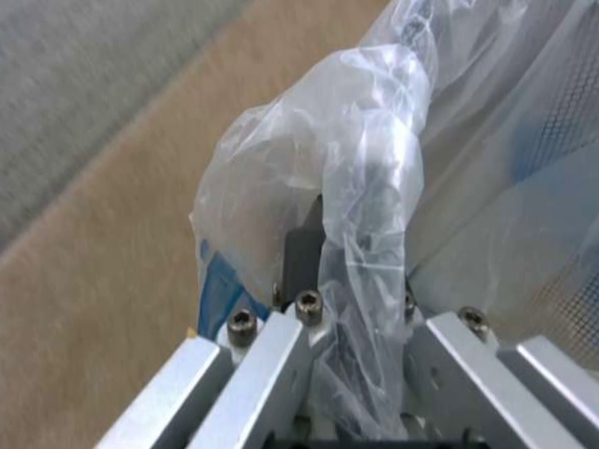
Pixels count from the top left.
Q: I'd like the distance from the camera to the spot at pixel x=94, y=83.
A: 534 mm
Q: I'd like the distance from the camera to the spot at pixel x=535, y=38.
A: 163 mm
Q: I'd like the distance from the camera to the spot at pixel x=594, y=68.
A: 165 mm
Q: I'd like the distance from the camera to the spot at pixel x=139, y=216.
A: 468 mm
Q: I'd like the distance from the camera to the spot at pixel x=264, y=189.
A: 148 mm
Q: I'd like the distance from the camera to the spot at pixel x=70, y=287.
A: 412 mm
